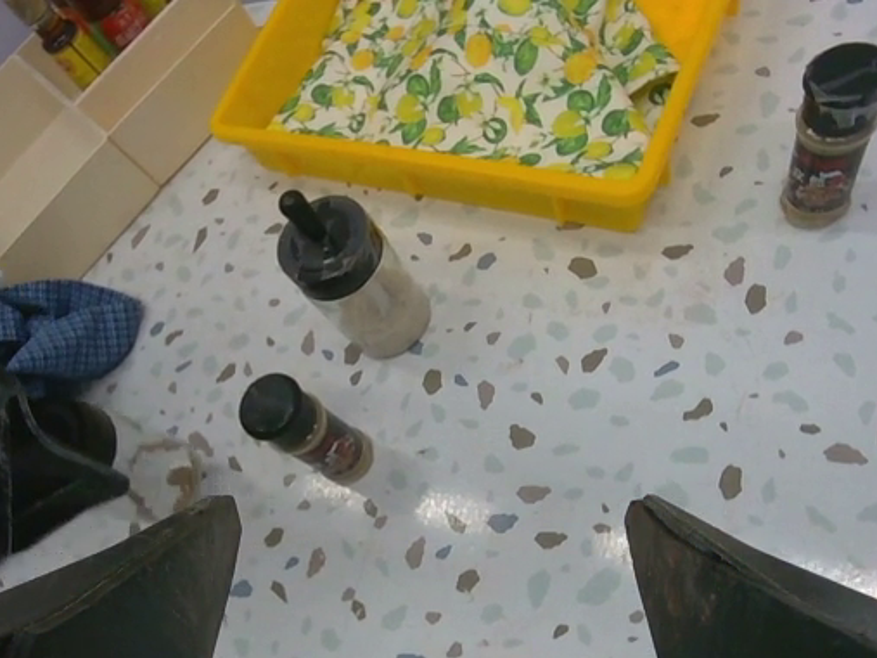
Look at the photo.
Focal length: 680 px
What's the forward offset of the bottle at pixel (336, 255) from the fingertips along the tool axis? 9.9 in.
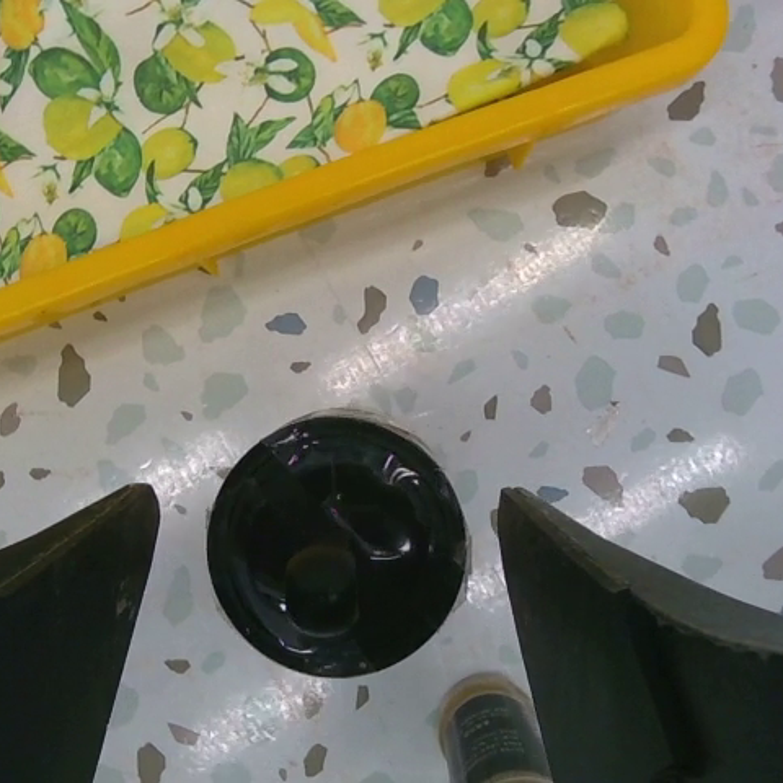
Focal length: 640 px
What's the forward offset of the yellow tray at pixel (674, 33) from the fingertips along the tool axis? 5.5 in.
